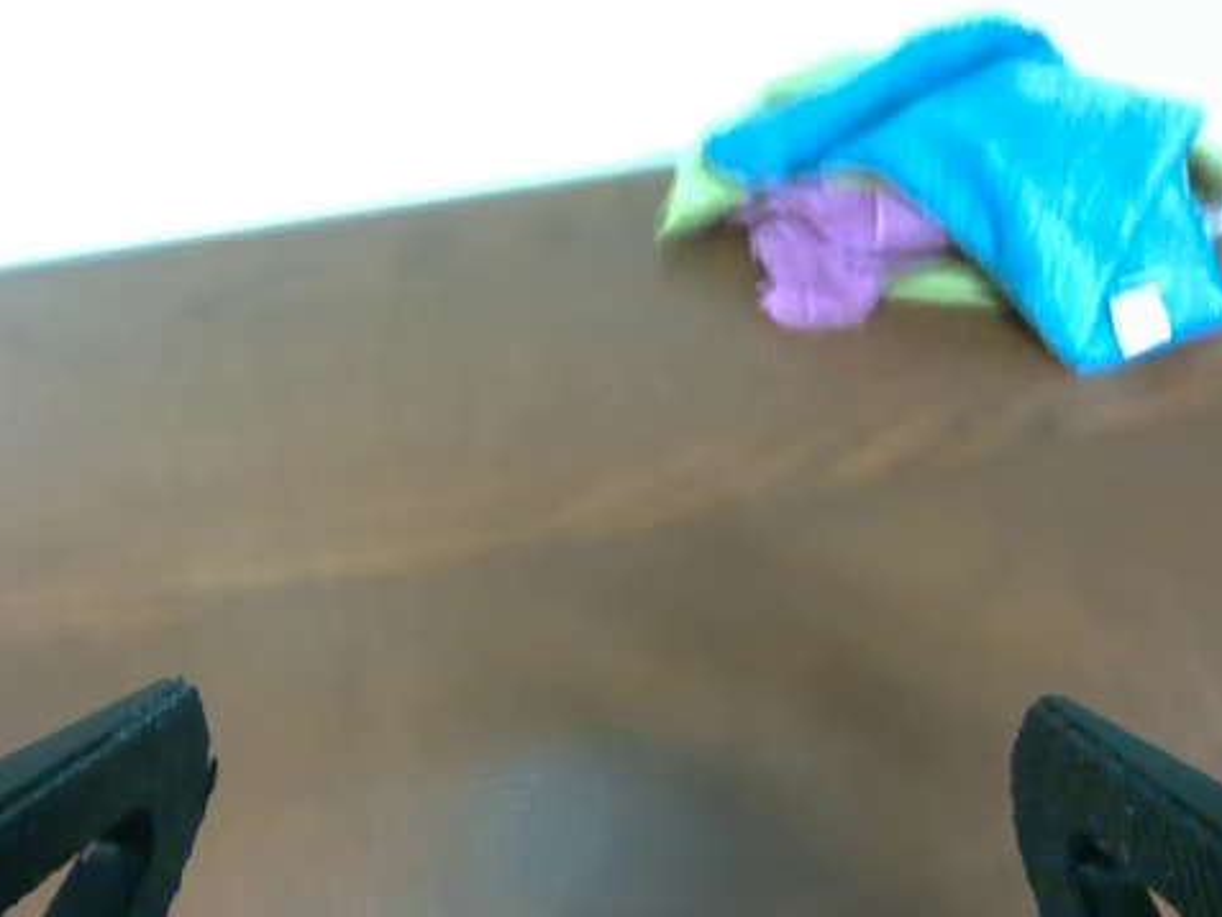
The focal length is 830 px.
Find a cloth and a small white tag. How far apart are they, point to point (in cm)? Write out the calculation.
Cloth: at (836, 234), depth ≈ 44.0 cm
Small white tag: at (1138, 313), depth ≈ 39.0 cm
Difference across the image ≈ 13.9 cm
Depth difference = 44.0 - 39.0 = 5.0 cm
Straight-line distance = √(difference across the image² + depth difference²) = √(13.9² + 5.0²) = 14.8 cm
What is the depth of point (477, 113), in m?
0.588
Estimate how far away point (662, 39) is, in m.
0.584
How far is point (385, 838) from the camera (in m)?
0.246
